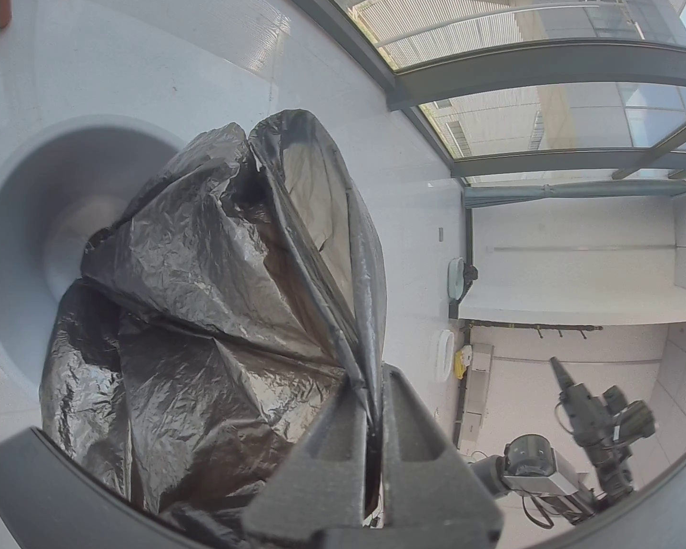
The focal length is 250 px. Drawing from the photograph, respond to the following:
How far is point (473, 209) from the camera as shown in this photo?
2855 mm

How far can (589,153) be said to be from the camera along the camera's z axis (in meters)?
1.33

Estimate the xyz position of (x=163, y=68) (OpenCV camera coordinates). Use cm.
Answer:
(-33.6, -35.0, 29.9)

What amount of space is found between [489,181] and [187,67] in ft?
9.99

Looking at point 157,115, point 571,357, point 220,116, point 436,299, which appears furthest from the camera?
point 571,357

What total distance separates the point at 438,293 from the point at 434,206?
0.70 m

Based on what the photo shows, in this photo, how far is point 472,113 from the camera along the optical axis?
1224 mm

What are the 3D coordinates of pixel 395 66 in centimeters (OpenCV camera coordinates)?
(21.9, -91.3, 85.3)

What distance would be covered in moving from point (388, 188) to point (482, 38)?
767 millimetres

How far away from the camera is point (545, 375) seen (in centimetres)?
267.2

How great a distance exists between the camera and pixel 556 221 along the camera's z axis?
228.6cm

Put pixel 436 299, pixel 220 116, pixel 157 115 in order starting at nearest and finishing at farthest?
1. pixel 157 115
2. pixel 220 116
3. pixel 436 299

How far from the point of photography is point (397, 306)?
4.072ft

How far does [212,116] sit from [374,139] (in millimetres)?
726

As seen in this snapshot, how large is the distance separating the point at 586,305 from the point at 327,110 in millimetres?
3410

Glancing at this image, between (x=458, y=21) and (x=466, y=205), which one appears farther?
(x=466, y=205)

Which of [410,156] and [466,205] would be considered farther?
[466,205]

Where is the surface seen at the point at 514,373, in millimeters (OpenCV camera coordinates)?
(2330, 1459, 2914)

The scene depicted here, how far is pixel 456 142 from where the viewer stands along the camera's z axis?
1682mm

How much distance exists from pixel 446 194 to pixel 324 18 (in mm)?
1823

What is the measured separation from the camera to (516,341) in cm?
287.6

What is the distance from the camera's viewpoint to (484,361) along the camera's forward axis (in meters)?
3.08

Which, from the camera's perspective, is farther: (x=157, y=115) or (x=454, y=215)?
(x=454, y=215)
